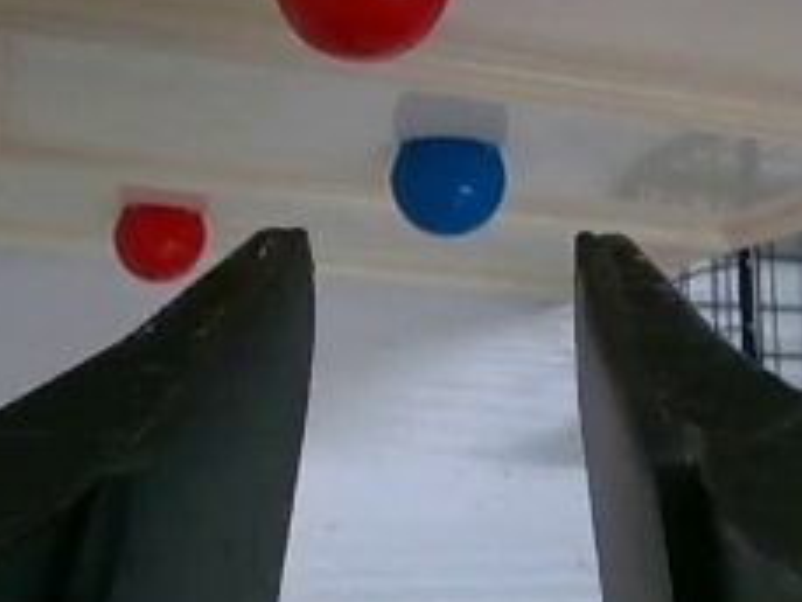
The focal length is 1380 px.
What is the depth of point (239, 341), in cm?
11.4
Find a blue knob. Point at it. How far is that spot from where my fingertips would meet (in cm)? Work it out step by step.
Where the fingertips would meet: pixel (432, 260), depth ≈ 14.9 cm
Blue knob: pixel (450, 180), depth ≈ 22.4 cm
Ahead = object depth - fingertip depth = 22.4 - 14.9 = 7.5 cm
Right of the fingertips ≈ 0.0 cm
Down from the fingertips ≈ -0.5 cm
Straight-line distance = √(ahead² + right² + down²) = √(7.5² + 0.0² + (-0.5)²) = 7.5 cm
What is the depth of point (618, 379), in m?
0.102
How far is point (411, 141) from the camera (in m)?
0.226
